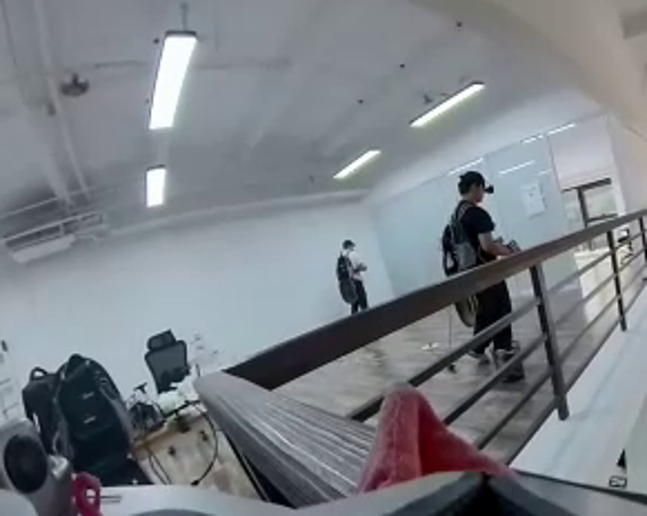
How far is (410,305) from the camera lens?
2.857 feet

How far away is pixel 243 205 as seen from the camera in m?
6.176

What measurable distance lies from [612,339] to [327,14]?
387.1cm

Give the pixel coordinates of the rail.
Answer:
[279, 437]

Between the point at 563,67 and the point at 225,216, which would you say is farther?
the point at 225,216

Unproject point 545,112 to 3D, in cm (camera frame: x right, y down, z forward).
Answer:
(270.2, -209.0, 367.8)

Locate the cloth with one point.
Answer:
(407, 437)

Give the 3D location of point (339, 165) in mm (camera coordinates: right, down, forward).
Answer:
(240, -1782, 6808)

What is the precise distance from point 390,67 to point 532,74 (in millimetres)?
1887

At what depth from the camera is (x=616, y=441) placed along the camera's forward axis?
99.6cm

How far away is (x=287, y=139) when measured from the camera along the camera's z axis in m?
5.805

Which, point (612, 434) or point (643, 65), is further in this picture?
point (643, 65)

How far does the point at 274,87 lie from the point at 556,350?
14.430 ft

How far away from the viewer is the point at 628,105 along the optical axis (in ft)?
7.871

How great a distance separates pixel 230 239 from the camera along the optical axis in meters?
6.097

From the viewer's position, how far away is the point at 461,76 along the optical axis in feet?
13.927

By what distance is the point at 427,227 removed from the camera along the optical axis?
5.649m

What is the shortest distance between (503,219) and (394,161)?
7.785 feet

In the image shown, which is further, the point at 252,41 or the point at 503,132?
the point at 503,132
